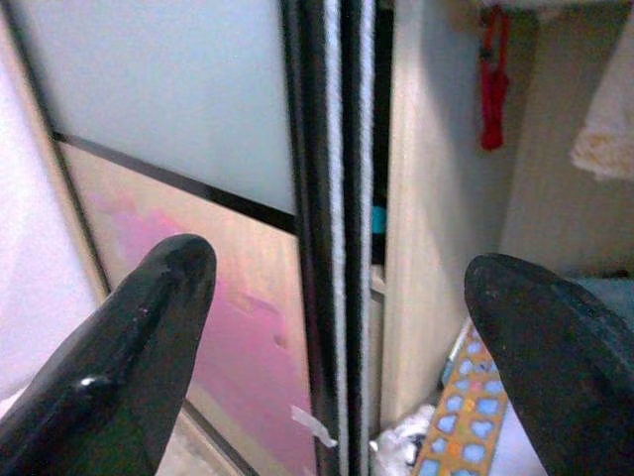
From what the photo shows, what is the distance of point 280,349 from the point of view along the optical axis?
0.49m

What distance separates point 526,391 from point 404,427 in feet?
1.99

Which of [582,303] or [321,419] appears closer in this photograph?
[582,303]

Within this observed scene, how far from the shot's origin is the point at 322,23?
27.0 centimetres

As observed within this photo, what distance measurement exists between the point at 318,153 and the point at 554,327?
10.61 inches

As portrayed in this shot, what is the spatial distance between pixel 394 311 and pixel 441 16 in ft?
1.11

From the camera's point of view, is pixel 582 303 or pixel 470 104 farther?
pixel 470 104

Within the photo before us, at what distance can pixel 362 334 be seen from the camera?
0.42m

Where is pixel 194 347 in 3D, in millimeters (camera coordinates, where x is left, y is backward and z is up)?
(27, -88, -24)

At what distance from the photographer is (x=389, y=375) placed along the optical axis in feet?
1.90

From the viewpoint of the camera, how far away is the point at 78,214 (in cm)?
87.8

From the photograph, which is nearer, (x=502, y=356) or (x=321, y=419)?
(x=502, y=356)

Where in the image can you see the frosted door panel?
[158, 89]

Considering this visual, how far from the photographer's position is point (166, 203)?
1.807 ft

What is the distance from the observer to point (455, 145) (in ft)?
1.64

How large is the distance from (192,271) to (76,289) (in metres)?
1.04

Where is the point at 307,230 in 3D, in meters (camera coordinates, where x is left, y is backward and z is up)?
(0.011, -0.361, 0.006)

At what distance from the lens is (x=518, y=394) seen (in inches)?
3.18
